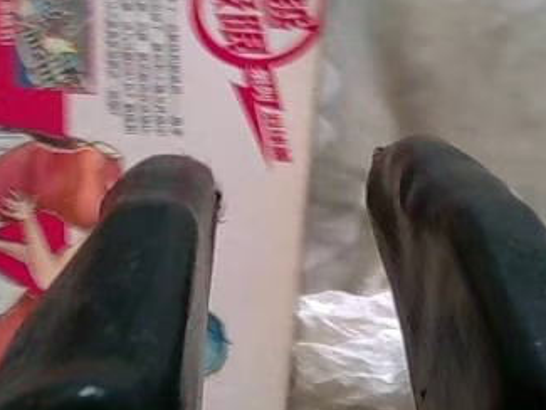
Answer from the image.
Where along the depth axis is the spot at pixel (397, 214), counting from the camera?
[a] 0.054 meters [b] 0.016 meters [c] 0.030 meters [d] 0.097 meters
d

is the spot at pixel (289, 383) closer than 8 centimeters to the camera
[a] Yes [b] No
b

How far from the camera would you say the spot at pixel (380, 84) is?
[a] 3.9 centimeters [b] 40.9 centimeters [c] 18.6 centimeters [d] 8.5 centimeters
c

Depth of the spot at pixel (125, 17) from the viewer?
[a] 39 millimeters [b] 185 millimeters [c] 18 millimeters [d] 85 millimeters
b

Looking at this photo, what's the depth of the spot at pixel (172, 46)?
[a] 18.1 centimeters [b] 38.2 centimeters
a

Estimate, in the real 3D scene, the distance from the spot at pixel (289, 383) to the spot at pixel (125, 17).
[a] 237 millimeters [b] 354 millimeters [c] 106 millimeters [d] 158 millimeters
c

